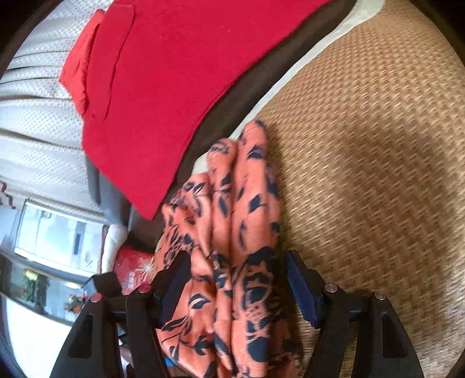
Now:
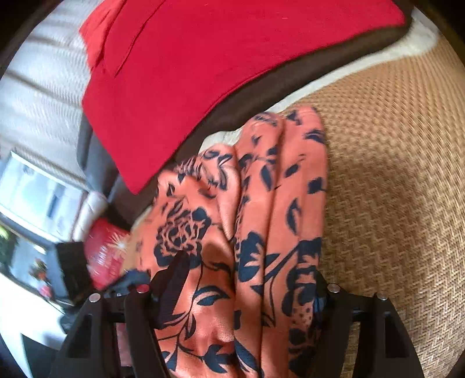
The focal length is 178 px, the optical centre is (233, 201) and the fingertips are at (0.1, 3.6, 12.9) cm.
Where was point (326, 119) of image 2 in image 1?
[280, 126]
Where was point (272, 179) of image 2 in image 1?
[227, 206]
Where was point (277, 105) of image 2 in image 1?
[246, 118]
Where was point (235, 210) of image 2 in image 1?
[210, 231]
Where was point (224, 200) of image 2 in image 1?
[200, 225]
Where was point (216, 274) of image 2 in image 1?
[202, 284]
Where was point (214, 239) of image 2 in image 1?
[197, 257]
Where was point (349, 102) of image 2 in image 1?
[300, 101]
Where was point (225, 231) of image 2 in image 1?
[203, 250]
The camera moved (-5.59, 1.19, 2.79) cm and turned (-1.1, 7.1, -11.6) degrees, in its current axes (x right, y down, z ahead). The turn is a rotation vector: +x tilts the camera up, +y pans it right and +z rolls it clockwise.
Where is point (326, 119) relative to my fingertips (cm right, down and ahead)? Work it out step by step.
Match in image 1: (280, 126)
Lens distortion: too large to triangulate
Depth ≈ 16.2 cm
Right of the camera ≈ 10.3 cm
Down from the camera ≈ -9.1 cm
Offset = (right, down, depth) − fingertips = (10.3, -9.1, 16.2) − (0.1, 3.6, 12.9) = (10.2, -12.7, 3.3) cm
If I closed now, would that point be between the fingertips? no
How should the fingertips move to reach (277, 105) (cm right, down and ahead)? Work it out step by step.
Match in image 1: (246, 118)
Lens distortion: too large to triangulate
Depth ≈ 25.6 cm
Right of the camera ≈ 7.2 cm
Down from the camera ≈ -16.0 cm
Offset = (right, down, depth) − fingertips = (7.2, -16.0, 25.6) − (0.1, 3.6, 12.9) = (7.1, -19.6, 12.7) cm
If I closed now, would that point be between the fingertips? no
